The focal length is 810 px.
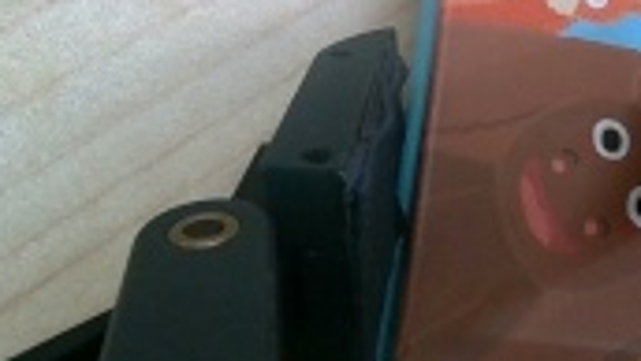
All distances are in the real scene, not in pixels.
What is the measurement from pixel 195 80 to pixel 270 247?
1.86 inches

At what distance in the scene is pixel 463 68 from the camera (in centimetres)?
9.8

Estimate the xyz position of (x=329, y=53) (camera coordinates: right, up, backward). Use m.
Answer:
(0.001, 0.015, -0.095)

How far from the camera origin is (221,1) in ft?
0.37

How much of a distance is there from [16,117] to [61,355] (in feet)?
0.14

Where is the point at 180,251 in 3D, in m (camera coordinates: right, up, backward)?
(-0.011, -0.006, -0.071)

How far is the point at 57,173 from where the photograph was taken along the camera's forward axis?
0.349 ft

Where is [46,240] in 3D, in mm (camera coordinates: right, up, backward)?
(-32, -7, -106)

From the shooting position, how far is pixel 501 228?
9.6cm

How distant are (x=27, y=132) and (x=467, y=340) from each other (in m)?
0.06

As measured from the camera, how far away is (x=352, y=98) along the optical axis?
83 millimetres

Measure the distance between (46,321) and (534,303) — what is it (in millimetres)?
57

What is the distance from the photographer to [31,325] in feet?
0.34

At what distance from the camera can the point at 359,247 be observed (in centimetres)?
7.5

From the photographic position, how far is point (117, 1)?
4.34 inches

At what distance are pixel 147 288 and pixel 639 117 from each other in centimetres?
6.5

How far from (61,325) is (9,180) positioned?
0.02 meters

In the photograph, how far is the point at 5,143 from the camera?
106 millimetres
